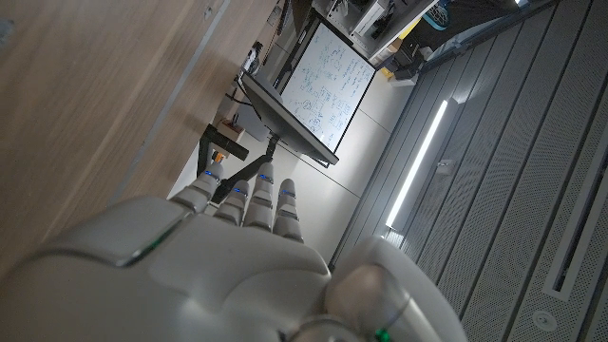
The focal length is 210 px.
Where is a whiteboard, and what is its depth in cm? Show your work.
Pixel: (324, 91)
Edges: (294, 69), (359, 104)
Apparent size = sqrt((359 - 294)^2 + (104 - 69)^2) = 74 px
Real size: about 77.0 cm
Depth = focal length * real size / apparent size = 210 * 77.0 / 74 = 218.5 cm
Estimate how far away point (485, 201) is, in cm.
137.0
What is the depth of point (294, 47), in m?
2.066
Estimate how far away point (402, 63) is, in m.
2.324
